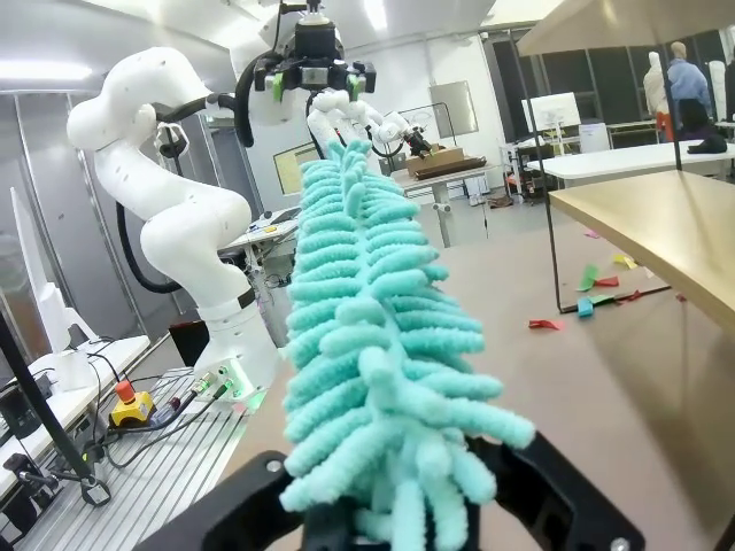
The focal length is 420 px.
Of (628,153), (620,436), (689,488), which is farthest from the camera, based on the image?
(628,153)

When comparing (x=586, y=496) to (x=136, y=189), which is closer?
(x=586, y=496)

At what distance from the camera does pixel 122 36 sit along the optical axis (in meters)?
2.481

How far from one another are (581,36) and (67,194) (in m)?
4.011

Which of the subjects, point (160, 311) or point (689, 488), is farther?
point (160, 311)

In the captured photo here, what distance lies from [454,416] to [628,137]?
7155 mm

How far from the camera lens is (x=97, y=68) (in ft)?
9.014

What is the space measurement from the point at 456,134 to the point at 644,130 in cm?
312.4

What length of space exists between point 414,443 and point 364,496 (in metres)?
0.019

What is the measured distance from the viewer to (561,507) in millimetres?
82

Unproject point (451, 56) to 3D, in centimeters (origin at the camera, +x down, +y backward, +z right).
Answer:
(-339.9, -538.7, 124.7)

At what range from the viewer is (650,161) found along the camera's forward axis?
135.0cm

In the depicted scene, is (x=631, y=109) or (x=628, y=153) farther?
(x=631, y=109)

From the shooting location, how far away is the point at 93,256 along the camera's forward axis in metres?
3.268

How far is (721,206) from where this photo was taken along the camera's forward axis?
264 millimetres

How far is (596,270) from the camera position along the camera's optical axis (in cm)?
57.0

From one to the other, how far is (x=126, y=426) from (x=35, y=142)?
336.1cm

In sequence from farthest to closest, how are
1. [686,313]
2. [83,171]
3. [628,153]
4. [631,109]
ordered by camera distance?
[631,109], [83,171], [628,153], [686,313]

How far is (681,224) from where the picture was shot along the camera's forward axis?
0.253m

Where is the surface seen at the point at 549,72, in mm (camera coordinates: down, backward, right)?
(-3454, -5618, 2939)

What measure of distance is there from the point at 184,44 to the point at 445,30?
370.0 centimetres

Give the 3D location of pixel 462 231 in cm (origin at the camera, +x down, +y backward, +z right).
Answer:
(-54.1, -395.3, 92.6)

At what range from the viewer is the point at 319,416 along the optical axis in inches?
3.91
